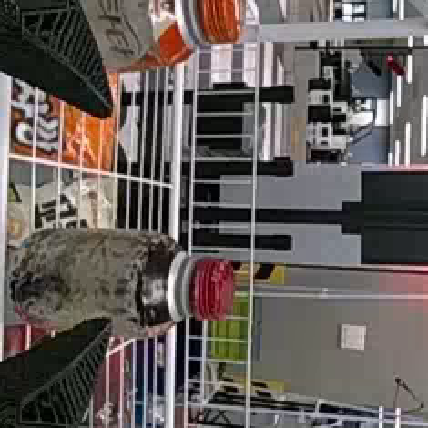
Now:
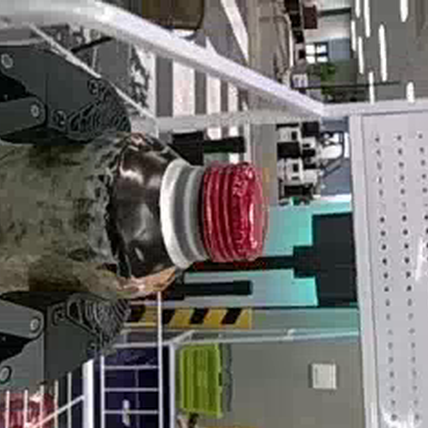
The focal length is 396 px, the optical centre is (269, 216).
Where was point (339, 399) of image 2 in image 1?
[366, 361]
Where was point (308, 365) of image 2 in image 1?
[338, 325]
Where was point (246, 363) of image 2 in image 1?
[277, 318]
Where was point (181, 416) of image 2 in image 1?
[211, 363]
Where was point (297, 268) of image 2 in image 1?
[344, 224]
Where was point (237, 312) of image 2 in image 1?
[271, 267]
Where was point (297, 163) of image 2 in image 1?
[327, 127]
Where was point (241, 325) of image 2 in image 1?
[274, 280]
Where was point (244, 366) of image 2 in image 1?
[274, 322]
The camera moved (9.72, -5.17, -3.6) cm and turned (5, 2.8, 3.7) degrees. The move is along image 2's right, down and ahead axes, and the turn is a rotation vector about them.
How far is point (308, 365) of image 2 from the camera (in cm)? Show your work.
Same point in image 1: (338, 325)
Lens distortion: small
Without the rotation = (338, 325) rotated by (-5, -2.8, -3.7) degrees = (328, 358)
Shift in x = 328 - 308 = 20 px
Pixels from centre = 328 - 269 = 59 px
Depth = (focal length * move right - pixels from centre * move ahead) / shift = (396 * 9.72 - 59 * (-3.6)) / 20 = (3849.12 - (-212.4)) / 20 = 4061.52 / 20 = 203.1 cm
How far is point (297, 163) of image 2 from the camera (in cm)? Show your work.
Same point in image 1: (327, 127)
Lens distortion: small
Without the rotation = (327, 127) rotated by (-5, -2.8, -3.7) degrees = (302, 160)
Shift in x = 302 - 297 = 5 px, too small to triangulate
Depth ≈ 888.5 cm
